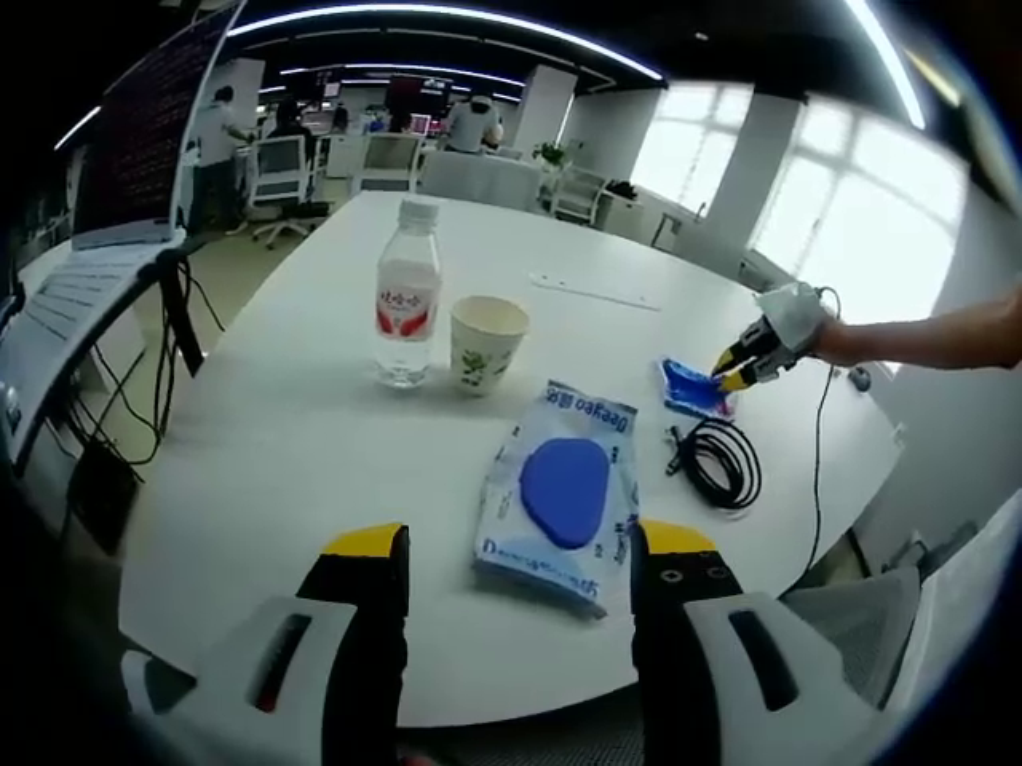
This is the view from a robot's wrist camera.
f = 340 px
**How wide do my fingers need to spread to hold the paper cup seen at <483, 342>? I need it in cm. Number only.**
6.3

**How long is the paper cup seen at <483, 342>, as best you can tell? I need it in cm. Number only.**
9.6

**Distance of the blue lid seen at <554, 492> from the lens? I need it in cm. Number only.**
25.7

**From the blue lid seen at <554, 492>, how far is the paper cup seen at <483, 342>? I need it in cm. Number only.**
13.8

